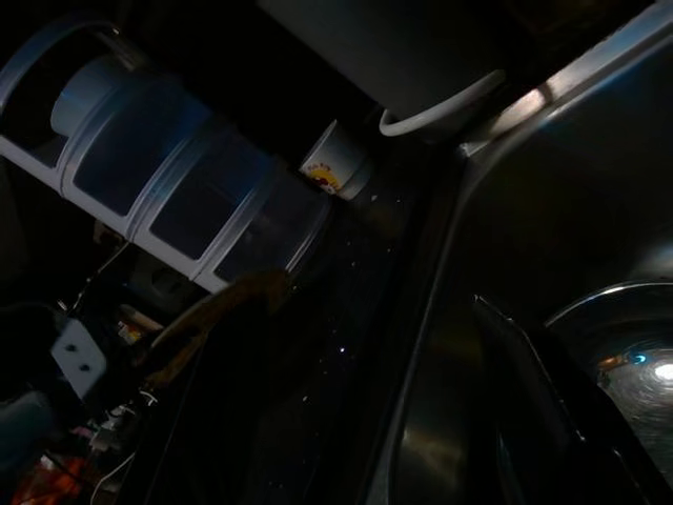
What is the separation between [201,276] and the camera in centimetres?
58.9

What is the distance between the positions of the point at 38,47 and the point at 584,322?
63.0 centimetres

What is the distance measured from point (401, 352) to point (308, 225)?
1.074ft

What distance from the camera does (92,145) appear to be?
0.518 m

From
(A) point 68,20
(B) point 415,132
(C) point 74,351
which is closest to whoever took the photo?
(C) point 74,351

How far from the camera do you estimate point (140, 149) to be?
0.546 meters

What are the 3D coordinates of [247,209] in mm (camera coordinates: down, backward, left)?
(-43, -565, 117)

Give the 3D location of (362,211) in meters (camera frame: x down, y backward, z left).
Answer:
(-0.037, -0.512, -0.032)

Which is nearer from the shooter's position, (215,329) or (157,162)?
(215,329)

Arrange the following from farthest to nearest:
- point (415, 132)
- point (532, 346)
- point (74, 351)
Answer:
point (415, 132) > point (74, 351) > point (532, 346)

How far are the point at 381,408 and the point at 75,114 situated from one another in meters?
0.510

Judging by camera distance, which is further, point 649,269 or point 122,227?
point 122,227

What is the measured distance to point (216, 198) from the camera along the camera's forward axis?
1.865 ft

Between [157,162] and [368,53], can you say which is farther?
[157,162]

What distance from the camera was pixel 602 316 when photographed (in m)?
0.282

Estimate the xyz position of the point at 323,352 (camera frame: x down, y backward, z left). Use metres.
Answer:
(0.090, -0.341, 0.010)

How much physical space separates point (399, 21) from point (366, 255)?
0.207m

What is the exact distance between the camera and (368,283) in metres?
0.361

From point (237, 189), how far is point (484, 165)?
12.85 inches

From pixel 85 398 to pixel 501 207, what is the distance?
38.3 cm

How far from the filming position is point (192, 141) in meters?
0.551

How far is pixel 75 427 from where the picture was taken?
37.4 cm

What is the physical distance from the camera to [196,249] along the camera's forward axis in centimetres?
57.6
